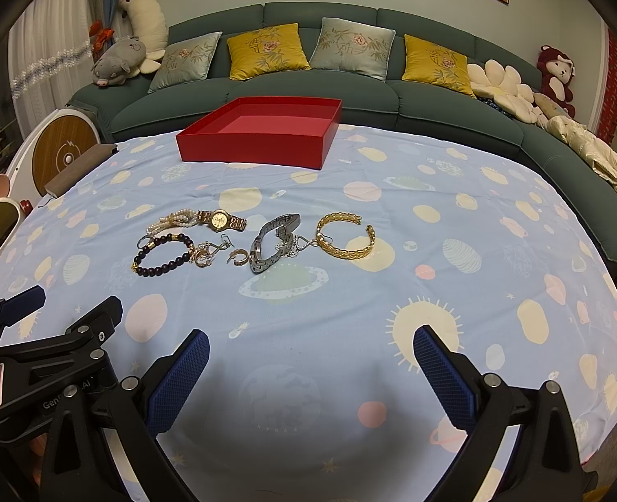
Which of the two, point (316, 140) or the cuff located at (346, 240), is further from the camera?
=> point (316, 140)
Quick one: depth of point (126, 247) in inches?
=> roughly 9.3 inches
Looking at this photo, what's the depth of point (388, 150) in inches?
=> roughly 15.4 inches
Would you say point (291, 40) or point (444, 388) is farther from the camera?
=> point (291, 40)
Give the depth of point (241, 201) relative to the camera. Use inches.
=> roughly 11.1 inches
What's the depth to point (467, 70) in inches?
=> roughly 37.6 inches
